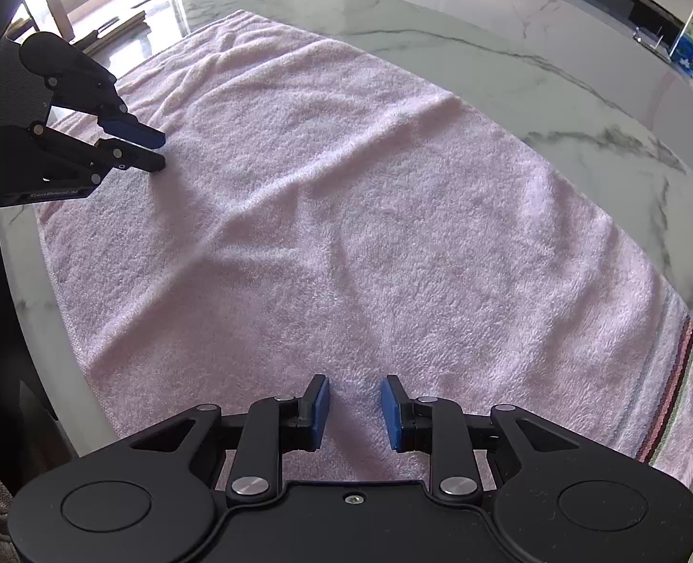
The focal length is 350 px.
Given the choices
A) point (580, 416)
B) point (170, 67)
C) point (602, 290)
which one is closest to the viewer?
point (580, 416)

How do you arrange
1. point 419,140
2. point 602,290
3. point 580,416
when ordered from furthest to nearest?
point 419,140
point 602,290
point 580,416

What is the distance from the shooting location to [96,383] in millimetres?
149

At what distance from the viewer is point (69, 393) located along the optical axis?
146 mm

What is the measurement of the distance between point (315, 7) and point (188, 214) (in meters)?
0.323

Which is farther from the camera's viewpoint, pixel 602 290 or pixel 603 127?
pixel 603 127

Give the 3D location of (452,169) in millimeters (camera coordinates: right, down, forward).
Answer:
(65, -70, 206)

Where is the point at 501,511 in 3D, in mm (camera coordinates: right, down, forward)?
(25, 37, 45)

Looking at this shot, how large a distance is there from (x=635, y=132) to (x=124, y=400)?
0.467 meters

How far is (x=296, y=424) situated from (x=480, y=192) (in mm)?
171

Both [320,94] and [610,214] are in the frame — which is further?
[320,94]

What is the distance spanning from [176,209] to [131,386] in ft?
0.347

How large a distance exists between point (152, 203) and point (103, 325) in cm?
8.2

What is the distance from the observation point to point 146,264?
17.9 centimetres

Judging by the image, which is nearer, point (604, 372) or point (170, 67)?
point (604, 372)

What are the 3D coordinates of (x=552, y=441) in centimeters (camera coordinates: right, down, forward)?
(4.9, 3.8, 6.8)

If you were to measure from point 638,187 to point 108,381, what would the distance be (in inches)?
15.36

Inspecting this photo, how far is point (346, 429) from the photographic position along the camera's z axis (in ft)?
0.467

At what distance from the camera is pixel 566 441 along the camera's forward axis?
0.064 metres

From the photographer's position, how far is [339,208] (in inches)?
7.51

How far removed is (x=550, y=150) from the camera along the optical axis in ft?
0.717

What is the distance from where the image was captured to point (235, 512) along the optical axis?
1.88 inches

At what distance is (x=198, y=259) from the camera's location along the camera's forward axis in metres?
0.179
